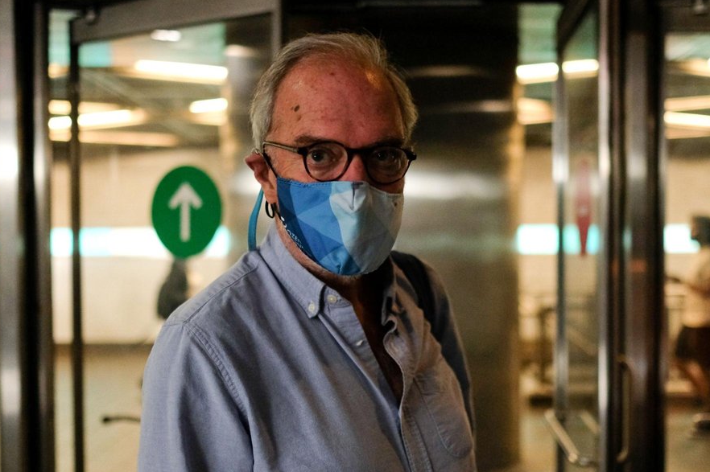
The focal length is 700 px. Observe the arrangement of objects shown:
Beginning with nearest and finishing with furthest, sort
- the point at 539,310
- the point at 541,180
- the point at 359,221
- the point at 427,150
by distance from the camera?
the point at 359,221 → the point at 427,150 → the point at 541,180 → the point at 539,310

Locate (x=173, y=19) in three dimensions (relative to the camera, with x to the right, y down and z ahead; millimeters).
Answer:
(-692, -825, 2641)

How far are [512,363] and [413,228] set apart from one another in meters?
1.00

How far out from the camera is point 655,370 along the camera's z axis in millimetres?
2816

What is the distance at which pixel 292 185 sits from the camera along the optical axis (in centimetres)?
121

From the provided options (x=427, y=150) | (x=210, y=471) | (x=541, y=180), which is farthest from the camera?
(x=541, y=180)

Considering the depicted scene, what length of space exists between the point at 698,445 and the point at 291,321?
92.4 inches

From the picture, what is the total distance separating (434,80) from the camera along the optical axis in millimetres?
3915

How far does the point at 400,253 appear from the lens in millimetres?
1576

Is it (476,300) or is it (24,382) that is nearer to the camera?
(24,382)

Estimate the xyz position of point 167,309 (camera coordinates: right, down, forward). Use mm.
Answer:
(-862, 340, 3170)

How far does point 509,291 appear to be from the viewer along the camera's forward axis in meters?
4.05

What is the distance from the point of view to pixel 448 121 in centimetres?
394

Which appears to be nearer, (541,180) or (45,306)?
(45,306)

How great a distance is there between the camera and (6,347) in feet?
9.32

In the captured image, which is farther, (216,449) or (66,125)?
(66,125)

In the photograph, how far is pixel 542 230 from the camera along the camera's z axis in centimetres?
502

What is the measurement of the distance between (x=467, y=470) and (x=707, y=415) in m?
1.99

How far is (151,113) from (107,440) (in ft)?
4.92

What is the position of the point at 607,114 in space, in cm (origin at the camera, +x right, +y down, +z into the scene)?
(79, -38, 219)

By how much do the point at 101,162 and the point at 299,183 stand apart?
2214 millimetres

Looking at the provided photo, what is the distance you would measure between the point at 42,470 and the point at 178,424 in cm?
236

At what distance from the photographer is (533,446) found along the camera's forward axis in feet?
15.4
